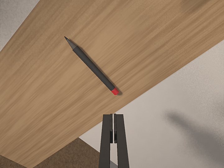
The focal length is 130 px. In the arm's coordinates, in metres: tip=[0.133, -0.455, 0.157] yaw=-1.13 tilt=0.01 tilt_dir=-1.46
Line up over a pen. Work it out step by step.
Pen: at (92, 66)
Where the gripper would land: (111, 74)
Gap right in the picture ≈ -0.032 m
Gap up in the picture ≈ 0.018 m
Picture right, in the arm's axes = (cos(yaw), sin(yaw)) = (cos(-1.13), sin(-1.13)) = (0.427, -0.904)
Picture up, in the arm's axes = (-sin(yaw), cos(yaw)) = (0.904, 0.427)
Move = gap right × picture right + gap up × picture up = -0.032 × (0.427, -0.904) + 0.018 × (0.904, 0.427) = (0.003, 0.037) m
New position = tip + move = (0.133, -0.455) + (0.003, 0.037) = (0.136, -0.418) m
Distance to move = √(0.003² + 0.037²) = 0.037 m
Lined up before moving (within 0.02 m)? 0.037 ≥ 0.02, so no
